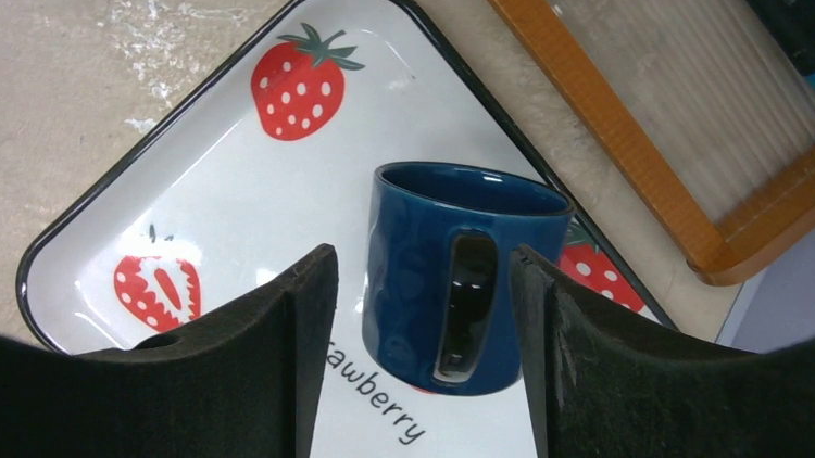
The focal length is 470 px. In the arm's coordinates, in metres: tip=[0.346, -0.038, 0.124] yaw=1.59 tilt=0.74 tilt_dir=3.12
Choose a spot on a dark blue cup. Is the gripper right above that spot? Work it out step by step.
Dark blue cup: at (455, 214)
Going straight down, the gripper lands at: (421, 233)
Error right in the image: about 0.012 m
Error up in the image: about 0.008 m
Image right, in the arm's axes = (cos(yaw), sin(yaw)) = (cos(1.59), sin(1.59)) = (-0.019, 1.000)
Image up, in the arm's axes = (-sin(yaw), cos(yaw)) = (-1.000, -0.019)
Move = error right * image right + error up * image up = 0.012 * (-0.019, 1.000) + 0.008 * (-1.000, -0.019) = (-0.008, 0.012) m
Target = tip + move = (0.346, -0.038) + (-0.008, 0.012) = (0.338, -0.026) m
Distance to move = sqrt((-0.008)^2 + 0.012^2) = 0.014 m
Lined up (within 0.02 m)? 0.014 < 0.02, so yes
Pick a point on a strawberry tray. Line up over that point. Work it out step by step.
Strawberry tray: at (347, 93)
Going straight down, the gripper lands at: (421, 233)
Error right in the image: about -0.037 m
Error up in the image: about 0.058 m
Image right, in the arm's axes = (cos(yaw), sin(yaw)) = (cos(1.59), sin(1.59)) = (-0.019, 1.000)
Image up, in the arm's axes = (-sin(yaw), cos(yaw)) = (-1.000, -0.019)
Move = error right * image right + error up * image up = -0.037 * (-0.019, 1.000) + 0.058 * (-1.000, -0.019) = (-0.057, -0.038) m
Target = tip + move = (0.346, -0.038) + (-0.057, -0.038) = (0.289, -0.076) m
Distance to move = sqrt((-0.057)^2 + (-0.038)^2) = 0.069 m
Lined up before the move (within 0.02 m)? 0.069 >= 0.02, so no
